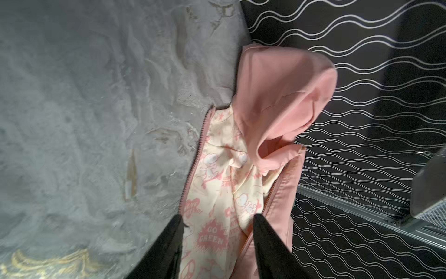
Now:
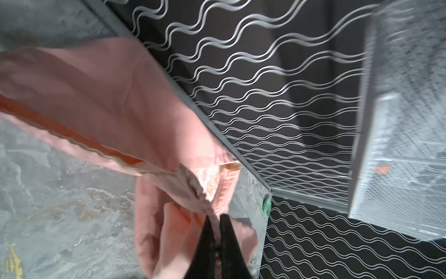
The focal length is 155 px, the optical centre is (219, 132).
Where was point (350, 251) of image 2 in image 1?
[375, 260]
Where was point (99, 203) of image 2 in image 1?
[191, 141]
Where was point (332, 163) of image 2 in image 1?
[388, 162]
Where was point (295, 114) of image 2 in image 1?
[375, 99]
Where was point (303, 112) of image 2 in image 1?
[386, 97]
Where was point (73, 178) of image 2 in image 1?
[180, 108]
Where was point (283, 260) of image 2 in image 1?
[299, 256]
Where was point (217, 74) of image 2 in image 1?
[305, 41]
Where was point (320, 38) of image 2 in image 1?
out of view
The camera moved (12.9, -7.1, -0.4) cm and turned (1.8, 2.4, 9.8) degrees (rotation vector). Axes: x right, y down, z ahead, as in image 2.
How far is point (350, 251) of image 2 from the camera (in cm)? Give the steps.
In image 1: (375, 260)
Lens distortion: small, but non-square pixels can throw off triangulation
Depth ≈ 62.9 cm
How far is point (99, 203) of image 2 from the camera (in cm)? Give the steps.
In image 1: (191, 141)
Lens distortion: small, but non-square pixels can throw off triangulation
Depth ≈ 22.7 cm
